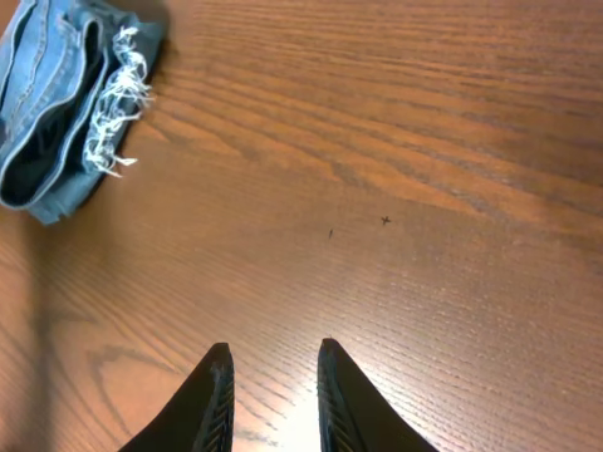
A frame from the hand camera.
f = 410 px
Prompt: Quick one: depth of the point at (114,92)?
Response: Approx. 35.0 cm

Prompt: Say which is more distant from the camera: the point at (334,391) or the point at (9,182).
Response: The point at (9,182)

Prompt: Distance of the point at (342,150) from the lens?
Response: Approx. 29.0 cm

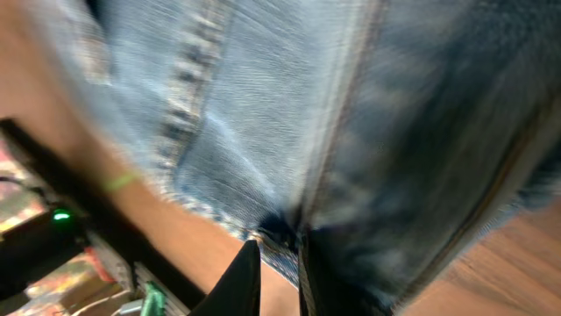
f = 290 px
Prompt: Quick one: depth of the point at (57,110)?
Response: Approx. 27.9 cm

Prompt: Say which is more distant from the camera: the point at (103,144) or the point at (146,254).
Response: The point at (146,254)

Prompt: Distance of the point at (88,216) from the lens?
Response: Approx. 31.0 cm

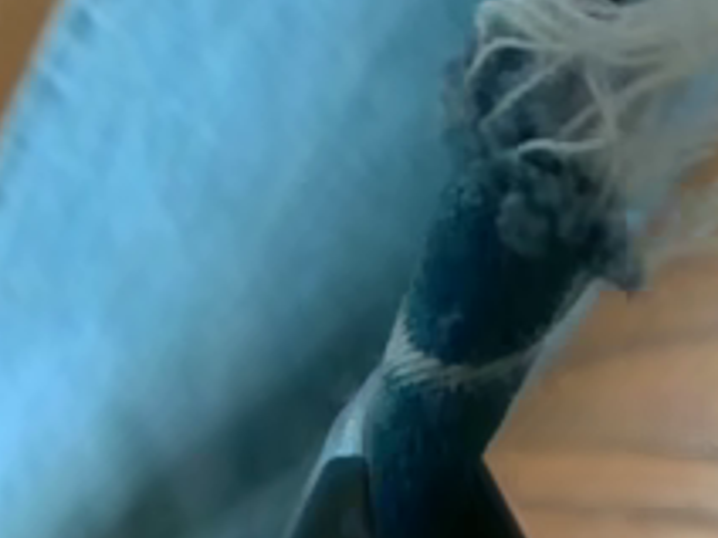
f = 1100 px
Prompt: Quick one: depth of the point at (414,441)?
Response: Approx. 8.7 cm

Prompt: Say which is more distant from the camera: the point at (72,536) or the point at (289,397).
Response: The point at (72,536)

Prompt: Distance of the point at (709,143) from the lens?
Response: Approx. 20.2 cm

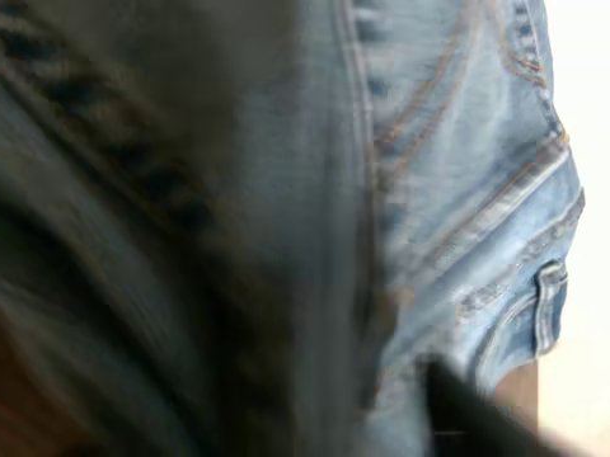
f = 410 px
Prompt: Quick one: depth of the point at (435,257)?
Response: Approx. 14.2 cm

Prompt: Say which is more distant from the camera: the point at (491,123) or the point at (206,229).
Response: The point at (491,123)

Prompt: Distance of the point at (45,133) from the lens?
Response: Approx. 8.4 cm

